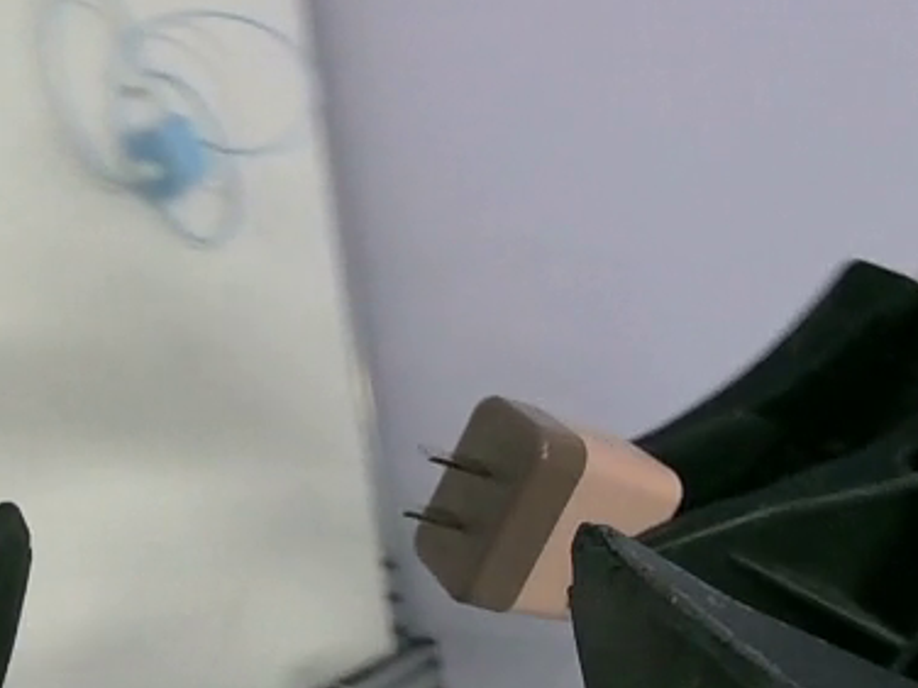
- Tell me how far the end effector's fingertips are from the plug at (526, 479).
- 58 mm.
